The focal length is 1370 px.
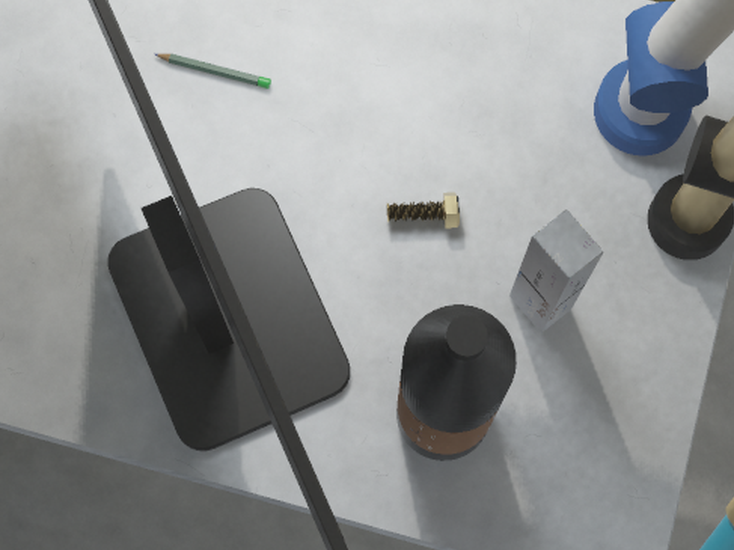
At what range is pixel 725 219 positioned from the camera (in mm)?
1289

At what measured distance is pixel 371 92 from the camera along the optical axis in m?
1.363

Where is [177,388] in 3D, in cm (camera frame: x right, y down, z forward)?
(-17.4, 10.4, 127.0)

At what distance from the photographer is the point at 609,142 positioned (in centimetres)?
134.2

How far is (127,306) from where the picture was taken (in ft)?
4.236

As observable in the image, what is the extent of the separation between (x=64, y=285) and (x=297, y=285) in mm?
219

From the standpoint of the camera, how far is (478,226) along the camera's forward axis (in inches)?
52.12

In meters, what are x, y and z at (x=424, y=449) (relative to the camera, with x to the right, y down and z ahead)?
(0.051, 0.157, 1.227)

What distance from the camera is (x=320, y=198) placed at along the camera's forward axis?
1.332 meters

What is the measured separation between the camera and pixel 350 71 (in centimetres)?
136.9

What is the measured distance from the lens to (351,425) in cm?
127.0

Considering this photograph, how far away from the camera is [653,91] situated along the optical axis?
120.9 centimetres

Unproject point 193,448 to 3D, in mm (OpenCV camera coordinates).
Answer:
(-157, 158, 1256)

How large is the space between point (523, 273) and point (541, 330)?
93 mm
